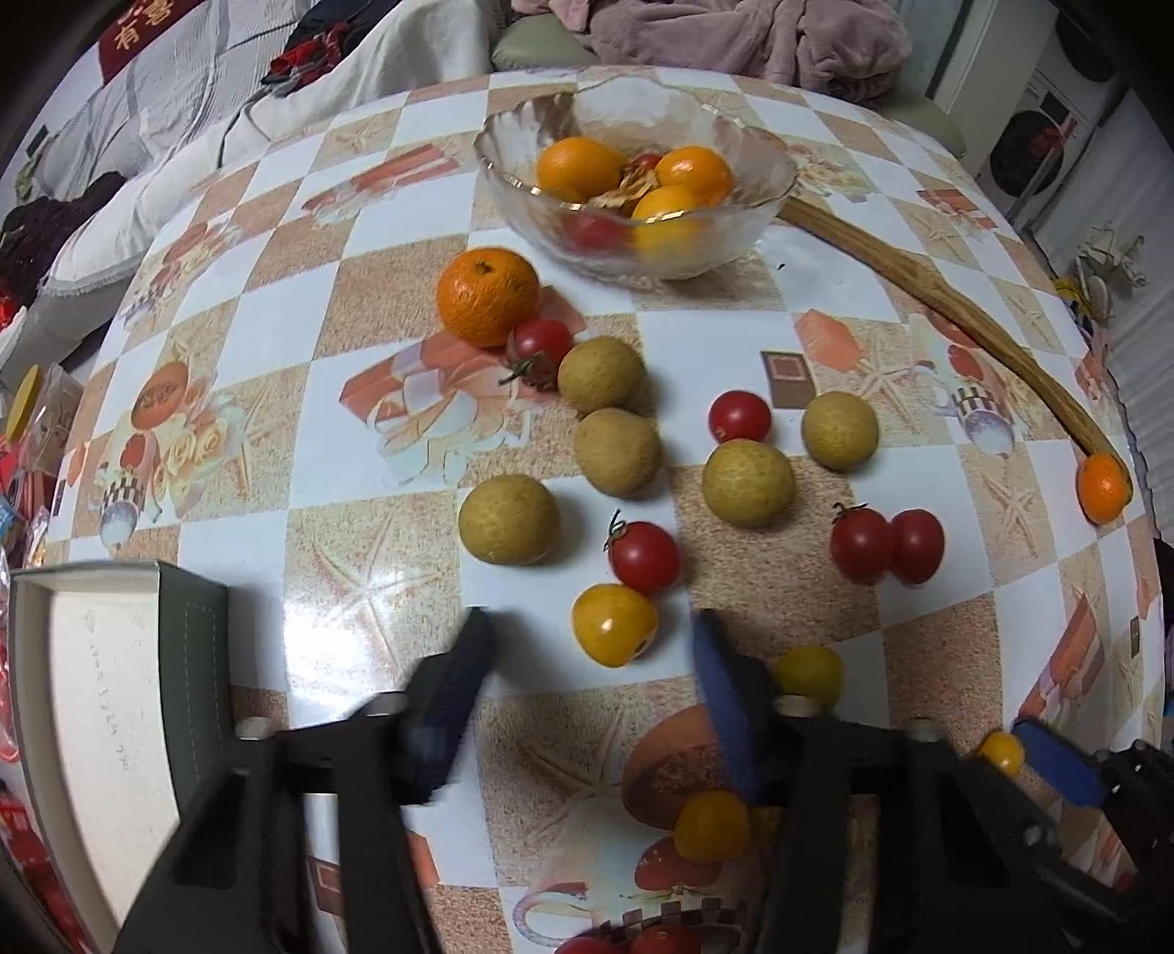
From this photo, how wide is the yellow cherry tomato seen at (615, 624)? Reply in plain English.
The physical width of the yellow cherry tomato seen at (615, 624) comes out to 0.021 m.

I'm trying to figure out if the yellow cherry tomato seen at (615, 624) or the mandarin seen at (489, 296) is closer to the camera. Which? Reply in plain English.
In this photo, of the yellow cherry tomato seen at (615, 624) and the mandarin seen at (489, 296), the one closer to the camera is the yellow cherry tomato.

